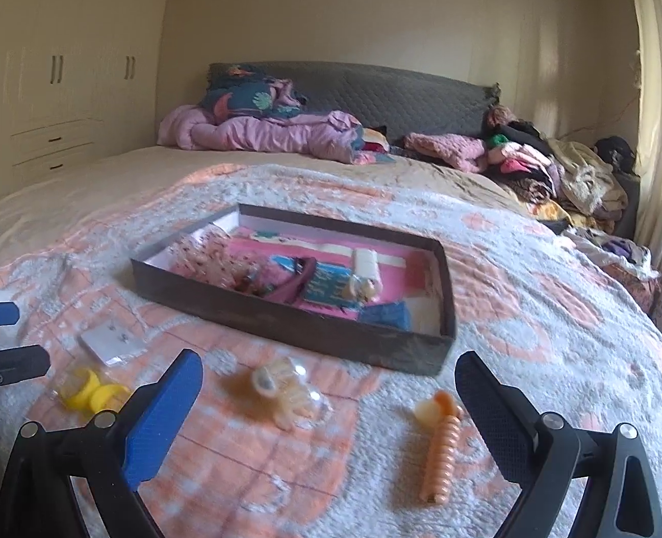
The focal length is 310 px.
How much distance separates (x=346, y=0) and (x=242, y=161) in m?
1.79

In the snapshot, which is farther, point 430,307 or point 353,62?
point 353,62

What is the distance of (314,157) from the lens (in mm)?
1336

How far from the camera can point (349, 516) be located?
0.13 metres

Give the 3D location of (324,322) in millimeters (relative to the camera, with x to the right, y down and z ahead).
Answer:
(-5, 39, 227)

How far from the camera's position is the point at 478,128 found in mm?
1761

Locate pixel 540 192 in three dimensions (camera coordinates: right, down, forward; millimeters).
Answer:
(1082, -393, 1321)

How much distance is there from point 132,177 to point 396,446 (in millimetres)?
971

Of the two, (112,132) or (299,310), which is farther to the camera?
(112,132)

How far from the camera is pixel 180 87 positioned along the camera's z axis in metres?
2.26

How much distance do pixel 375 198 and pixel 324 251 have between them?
0.36 m

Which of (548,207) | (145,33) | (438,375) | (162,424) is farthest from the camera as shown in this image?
(145,33)

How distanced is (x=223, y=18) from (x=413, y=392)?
2981 mm

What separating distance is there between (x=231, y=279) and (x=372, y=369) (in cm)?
15.1

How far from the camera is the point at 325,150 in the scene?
128.2 centimetres

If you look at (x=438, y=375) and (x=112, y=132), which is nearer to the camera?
(x=438, y=375)

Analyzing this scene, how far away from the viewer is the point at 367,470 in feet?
0.52

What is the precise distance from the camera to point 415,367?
227mm

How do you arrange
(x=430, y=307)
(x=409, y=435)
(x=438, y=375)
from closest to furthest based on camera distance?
1. (x=409, y=435)
2. (x=438, y=375)
3. (x=430, y=307)

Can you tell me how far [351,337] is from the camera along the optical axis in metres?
0.23

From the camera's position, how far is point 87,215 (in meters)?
0.47

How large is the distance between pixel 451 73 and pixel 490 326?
7.406 ft

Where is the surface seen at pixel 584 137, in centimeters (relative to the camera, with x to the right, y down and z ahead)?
(183.2, -94.5, 155.2)
